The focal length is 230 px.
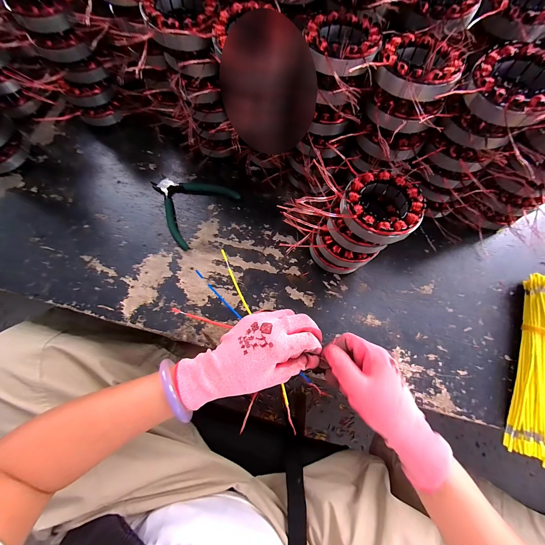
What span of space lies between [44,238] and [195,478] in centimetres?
43.2

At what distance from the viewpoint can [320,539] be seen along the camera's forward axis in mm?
329

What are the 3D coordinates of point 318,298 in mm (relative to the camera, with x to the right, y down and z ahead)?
(68, 39, 349)

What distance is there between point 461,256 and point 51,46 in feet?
2.240

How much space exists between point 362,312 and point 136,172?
446 millimetres

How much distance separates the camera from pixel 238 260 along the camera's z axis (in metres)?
0.366

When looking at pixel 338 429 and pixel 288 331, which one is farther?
pixel 338 429

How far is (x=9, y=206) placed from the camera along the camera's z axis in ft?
1.264

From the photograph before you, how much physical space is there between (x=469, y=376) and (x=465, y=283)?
0.136 m

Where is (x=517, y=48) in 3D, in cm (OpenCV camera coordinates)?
(25.5, -23.3, 24.4)

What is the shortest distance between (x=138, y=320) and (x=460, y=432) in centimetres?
103.9

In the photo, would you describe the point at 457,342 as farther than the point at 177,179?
No

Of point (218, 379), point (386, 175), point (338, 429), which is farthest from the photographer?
point (338, 429)

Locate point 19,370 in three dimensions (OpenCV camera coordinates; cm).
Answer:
(-32.9, 12.7, 30.4)

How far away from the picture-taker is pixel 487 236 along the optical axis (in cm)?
38.8

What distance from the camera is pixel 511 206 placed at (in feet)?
1.096

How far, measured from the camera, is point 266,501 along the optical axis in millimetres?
338

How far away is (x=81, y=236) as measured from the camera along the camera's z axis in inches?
14.59

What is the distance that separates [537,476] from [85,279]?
132.3 cm

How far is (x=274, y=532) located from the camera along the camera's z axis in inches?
11.99

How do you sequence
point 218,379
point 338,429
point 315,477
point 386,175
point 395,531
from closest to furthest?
point 218,379 → point 386,175 → point 395,531 → point 315,477 → point 338,429

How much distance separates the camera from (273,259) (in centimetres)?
36.9
